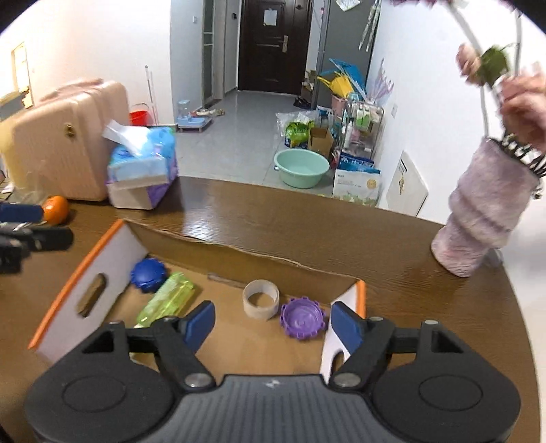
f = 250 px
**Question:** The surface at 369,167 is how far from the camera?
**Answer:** 1.59 m.

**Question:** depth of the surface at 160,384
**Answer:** 0.05 m.

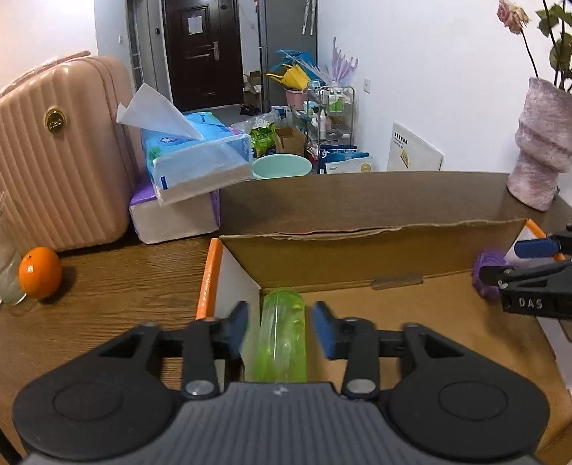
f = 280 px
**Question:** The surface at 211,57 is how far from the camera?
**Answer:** 3.49 m.

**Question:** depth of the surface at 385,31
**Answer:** 1.09 m.

